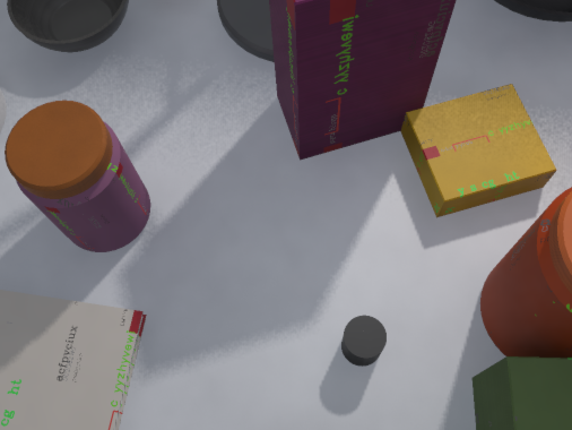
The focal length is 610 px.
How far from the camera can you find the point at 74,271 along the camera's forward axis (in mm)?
434

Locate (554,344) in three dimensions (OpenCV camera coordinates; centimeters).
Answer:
(14.6, 7.0, 33.3)

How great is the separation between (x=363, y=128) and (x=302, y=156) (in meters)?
0.05

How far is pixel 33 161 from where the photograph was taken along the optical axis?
0.35 metres

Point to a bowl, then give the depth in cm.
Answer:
(69,2), 52.7 cm

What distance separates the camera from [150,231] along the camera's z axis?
1.457 ft

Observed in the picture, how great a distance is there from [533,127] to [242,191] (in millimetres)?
211

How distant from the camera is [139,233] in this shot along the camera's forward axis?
0.44m

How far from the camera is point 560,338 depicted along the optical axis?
1.060ft

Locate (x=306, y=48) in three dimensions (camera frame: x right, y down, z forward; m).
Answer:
(0.012, -0.093, 0.345)

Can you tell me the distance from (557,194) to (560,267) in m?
0.17

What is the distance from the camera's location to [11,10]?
48.5 cm

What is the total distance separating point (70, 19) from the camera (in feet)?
1.70

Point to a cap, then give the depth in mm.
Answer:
[363,341], 377 mm

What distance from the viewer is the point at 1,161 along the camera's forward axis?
1.549 ft

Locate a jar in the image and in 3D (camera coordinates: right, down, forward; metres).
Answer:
[78, 175], at (-0.118, -0.022, 0.347)

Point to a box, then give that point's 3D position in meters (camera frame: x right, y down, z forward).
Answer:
(476, 149), at (0.132, -0.045, 0.429)
